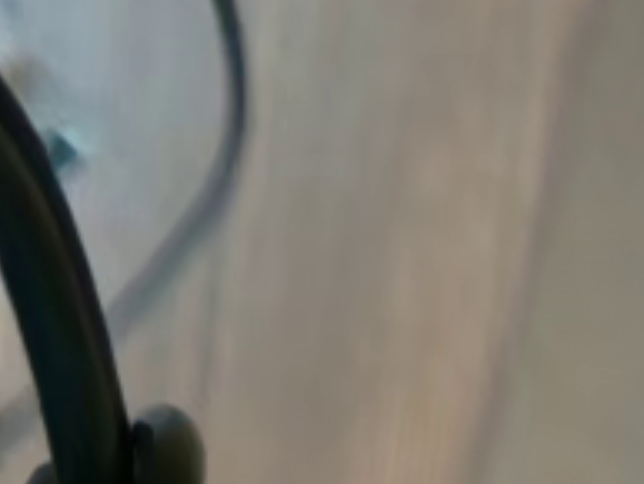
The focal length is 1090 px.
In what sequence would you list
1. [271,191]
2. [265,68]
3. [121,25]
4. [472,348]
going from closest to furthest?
[121,25], [265,68], [271,191], [472,348]

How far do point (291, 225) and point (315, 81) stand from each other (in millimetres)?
61

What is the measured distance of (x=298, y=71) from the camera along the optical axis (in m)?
0.410

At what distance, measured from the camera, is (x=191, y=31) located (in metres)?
0.376

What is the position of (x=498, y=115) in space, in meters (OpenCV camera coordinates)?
(0.073, -0.055, 0.477)

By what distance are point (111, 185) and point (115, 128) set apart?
0.022 meters

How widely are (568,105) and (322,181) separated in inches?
4.97

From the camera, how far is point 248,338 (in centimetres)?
45.6

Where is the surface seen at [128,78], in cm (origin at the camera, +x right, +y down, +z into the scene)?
(-6.8, -5.7, 37.1)

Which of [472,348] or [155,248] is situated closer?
[155,248]

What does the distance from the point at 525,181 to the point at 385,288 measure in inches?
3.16

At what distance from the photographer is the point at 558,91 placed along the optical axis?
1.607 ft

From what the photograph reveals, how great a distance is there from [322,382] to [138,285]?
11.3 cm

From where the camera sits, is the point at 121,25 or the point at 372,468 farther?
the point at 372,468

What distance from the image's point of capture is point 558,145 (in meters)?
0.505

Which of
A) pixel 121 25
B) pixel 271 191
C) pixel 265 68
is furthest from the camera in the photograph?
pixel 271 191

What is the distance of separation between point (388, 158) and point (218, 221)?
79 mm

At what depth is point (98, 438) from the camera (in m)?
0.083

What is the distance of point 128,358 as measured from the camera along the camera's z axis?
42.8cm

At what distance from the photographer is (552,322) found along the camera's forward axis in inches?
20.80

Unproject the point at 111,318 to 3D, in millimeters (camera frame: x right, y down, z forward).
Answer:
(-81, 29, 414)

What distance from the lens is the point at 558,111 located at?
0.495 metres
